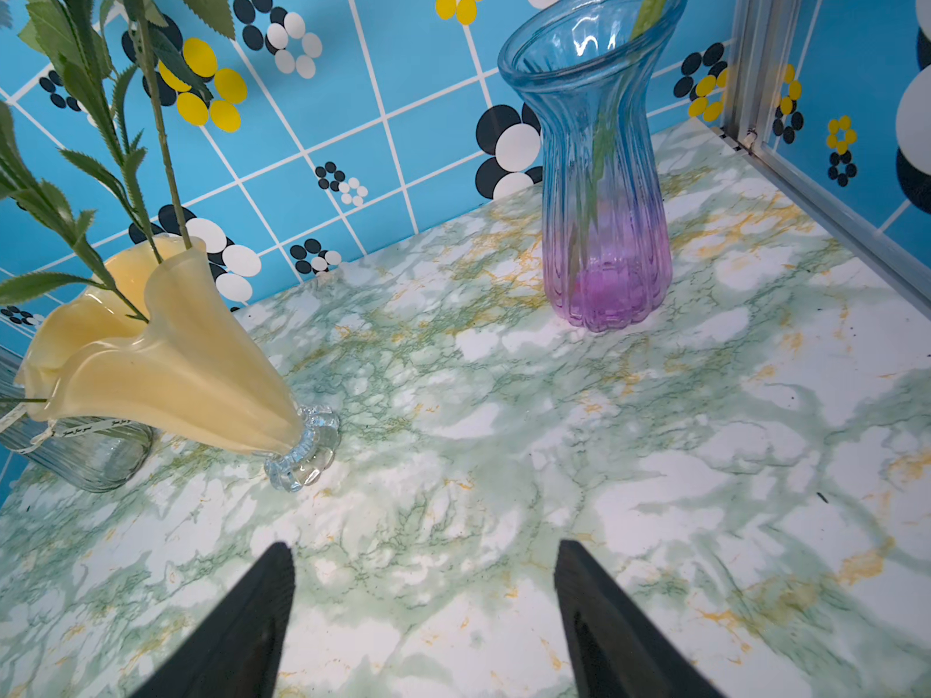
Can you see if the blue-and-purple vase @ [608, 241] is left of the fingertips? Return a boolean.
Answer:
false
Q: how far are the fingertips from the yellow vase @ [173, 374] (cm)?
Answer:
23.2
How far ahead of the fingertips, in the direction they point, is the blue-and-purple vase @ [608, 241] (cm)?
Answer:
24.5
